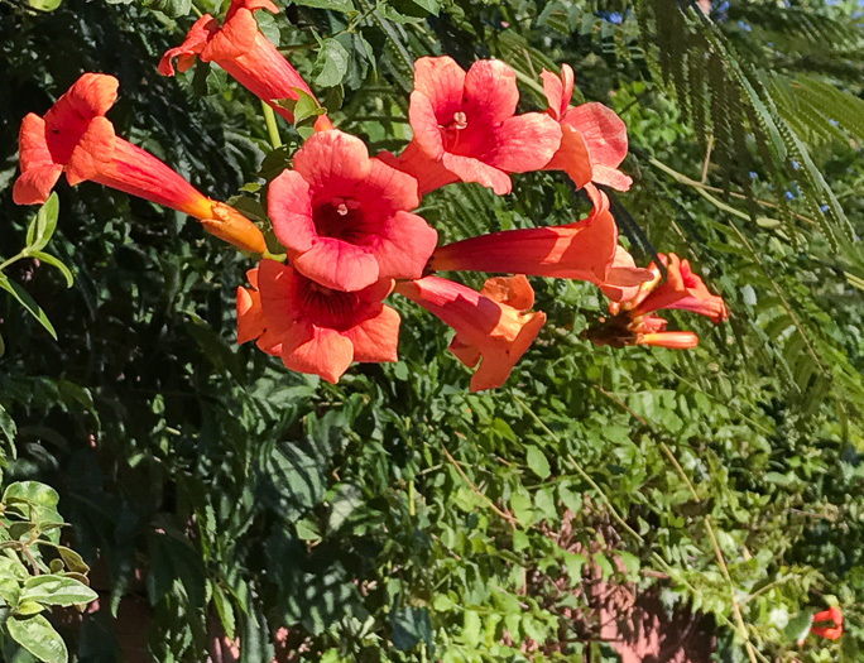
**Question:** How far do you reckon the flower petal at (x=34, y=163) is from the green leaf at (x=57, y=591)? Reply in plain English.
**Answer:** Measured point to point, the flower petal at (x=34, y=163) and the green leaf at (x=57, y=591) are 16 centimetres apart.

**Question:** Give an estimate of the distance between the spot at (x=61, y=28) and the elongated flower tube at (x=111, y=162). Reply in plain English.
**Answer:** The spot at (x=61, y=28) and the elongated flower tube at (x=111, y=162) sit about 32 centimetres from each other.

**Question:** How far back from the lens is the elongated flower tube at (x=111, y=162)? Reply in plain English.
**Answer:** From the lens, the elongated flower tube at (x=111, y=162) is about 45 centimetres away.

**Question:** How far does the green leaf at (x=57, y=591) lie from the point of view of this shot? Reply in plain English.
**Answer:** The scene depth at the green leaf at (x=57, y=591) is 51 centimetres.

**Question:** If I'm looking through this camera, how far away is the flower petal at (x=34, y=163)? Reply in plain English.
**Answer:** From where the picture was taken, the flower petal at (x=34, y=163) is about 46 centimetres away.

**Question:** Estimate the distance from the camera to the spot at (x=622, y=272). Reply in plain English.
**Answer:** The depth of the spot at (x=622, y=272) is 46 centimetres.

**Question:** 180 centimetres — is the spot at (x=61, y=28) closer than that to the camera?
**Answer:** yes

